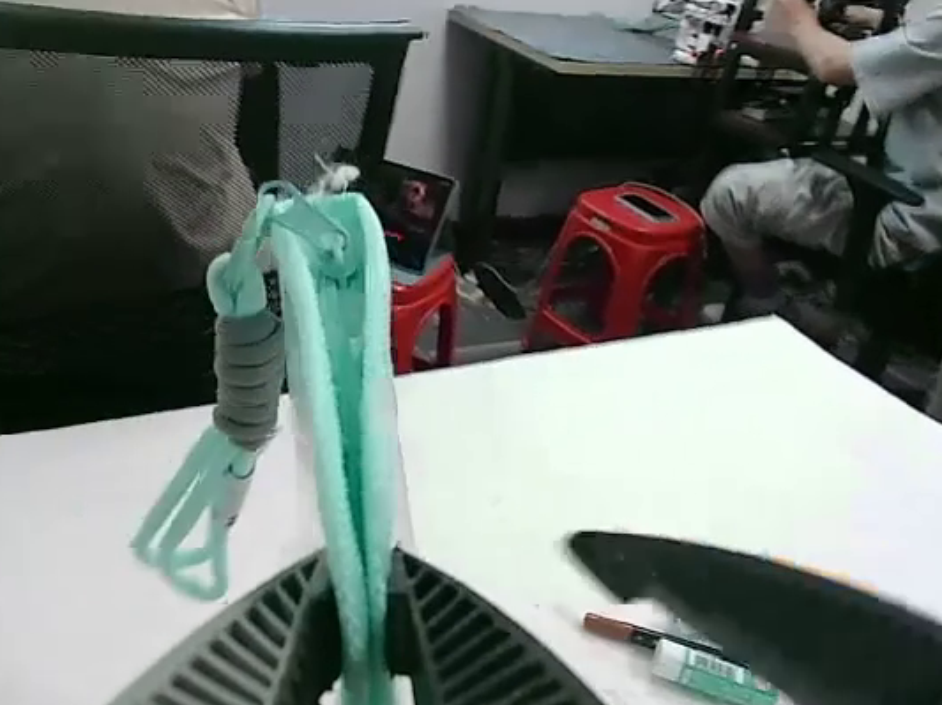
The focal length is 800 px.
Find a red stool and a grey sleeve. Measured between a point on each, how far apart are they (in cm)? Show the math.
Red stool: pixel (638, 225), depth ≈ 188.3 cm
Grey sleeve: pixel (914, 60), depth ≈ 139.3 cm
Difference across the image ≈ 38.2 cm
Depth difference = 188.3 − 139.3 = 49.0 cm
Total distance = √(difference across the image² + depth difference²) = √(38.2² + 49.0²) = 62.1 cm
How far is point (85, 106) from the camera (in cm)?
70.2
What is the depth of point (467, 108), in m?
2.410
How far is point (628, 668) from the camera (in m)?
0.433
